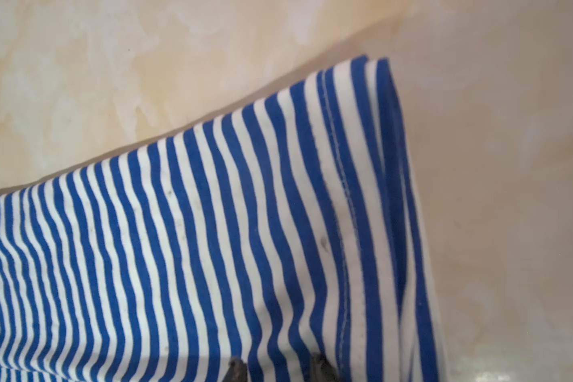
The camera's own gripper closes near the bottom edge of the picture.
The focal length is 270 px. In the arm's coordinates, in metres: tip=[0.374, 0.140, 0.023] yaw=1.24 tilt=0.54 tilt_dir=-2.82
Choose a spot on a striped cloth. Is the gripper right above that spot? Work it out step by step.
Striped cloth: at (88, 291)
Going straight down, the gripper lands at: (274, 372)
Error right in the picture ≈ -0.093 m
Error up in the picture ≈ 0.017 m
Picture right, in the arm's axes = (cos(yaw), sin(yaw)) = (cos(1.24), sin(1.24)) = (0.325, 0.946)
Picture up, in the arm's axes = (-sin(yaw), cos(yaw)) = (-0.946, 0.325)
Move = error right · picture right + error up · picture up = -0.093 · (0.325, 0.946) + 0.017 · (-0.946, 0.325) = (-0.046, -0.082) m
Target = tip + move = (0.374, 0.140) + (-0.046, -0.082) = (0.328, 0.058) m
Length of the move = √((-0.046)² + (-0.082)²) = 0.094 m
Lined up (within 0.02 m)? 0.094 ≥ 0.02, so no
